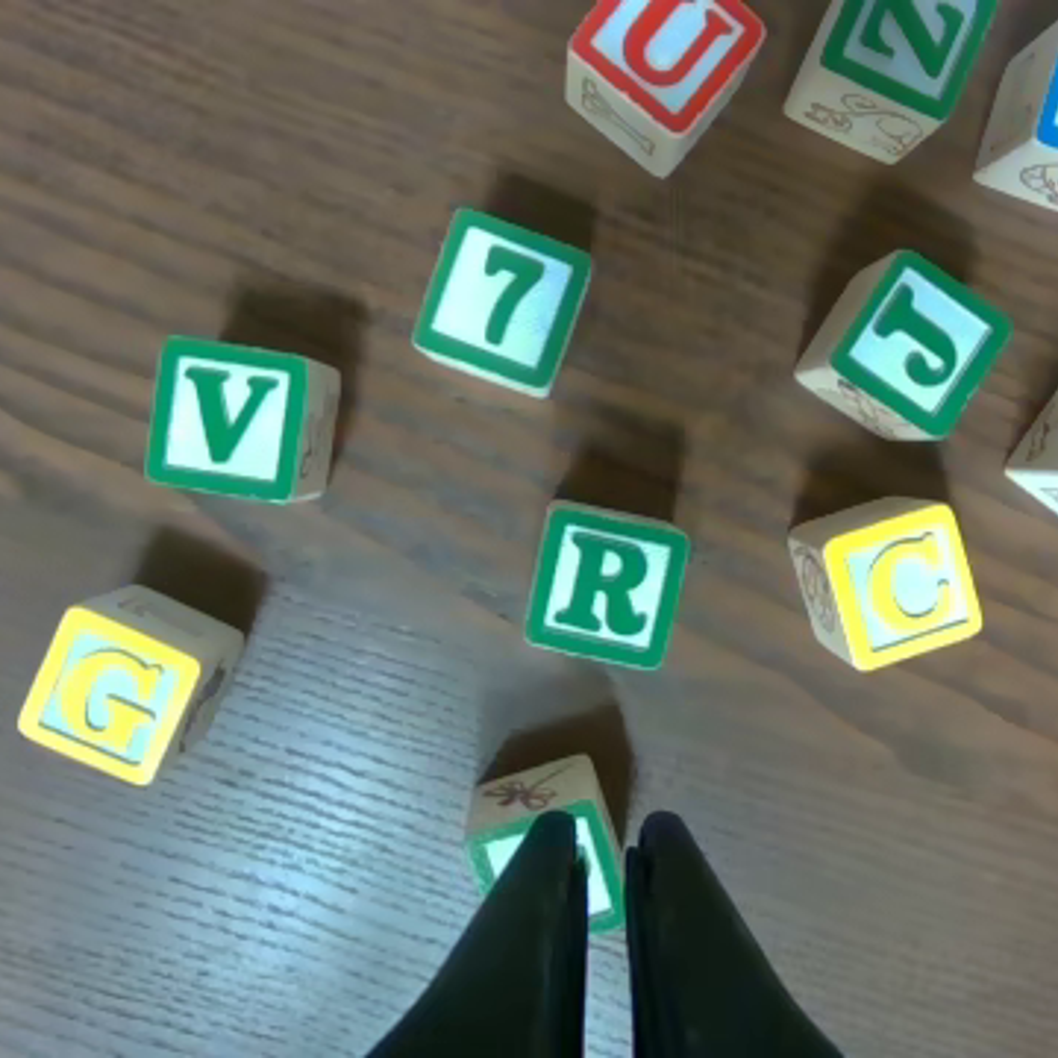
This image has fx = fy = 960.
(1) Which side of the green picture cube seen at (x=242, y=436), right or left in the camera view, faces away from the small green-faced wooden cube seen at (x=553, y=789)?
Options: right | left
Solution: left
(2) If the picture were rotated 90 degrees to the left, would the green-framed cube seen at (x=495, y=324) sit below or above the yellow block seen at (x=906, y=603)?
Options: above | below
Solution: below
(3) After a quarter turn clockwise, is the yellow block seen at (x=906, y=603) above or below the small green-faced wooden cube seen at (x=553, y=789)?
Options: below | above
Solution: below
(4) Pushing the green picture cube seen at (x=242, y=436) in a straight line until it touches the green-framed cube seen at (x=495, y=324): which way does the green picture cube seen at (x=242, y=436) travel in the camera's view, left or right?
Options: right | left
Solution: right
(5) Which is nearer to bumping into the bottom border of the picture: the small green-faced wooden cube seen at (x=553, y=789) or the green picture cube seen at (x=242, y=436)?
Options: the green picture cube | the small green-faced wooden cube
Solution: the small green-faced wooden cube
(6) If you crop this photo from the top edge downward, is the yellow block seen at (x=906, y=603) the last of the two to be cut away, compared with the green-framed cube seen at (x=495, y=324)?
Options: yes | no
Solution: yes
